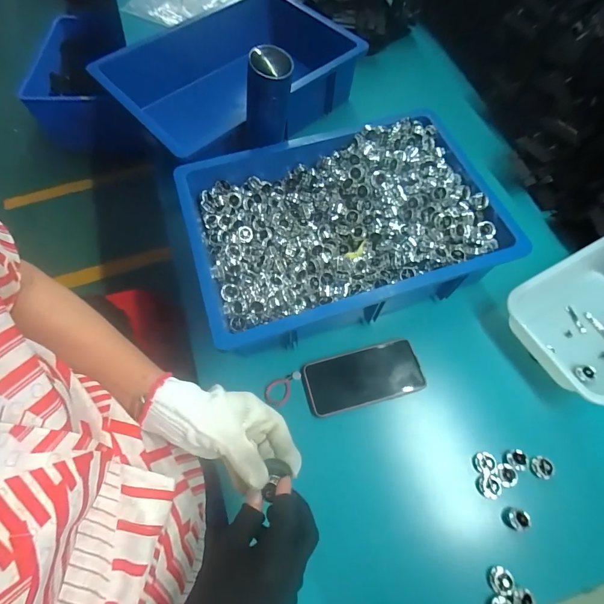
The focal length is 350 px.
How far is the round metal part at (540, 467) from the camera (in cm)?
46.6
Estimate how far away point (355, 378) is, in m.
0.506
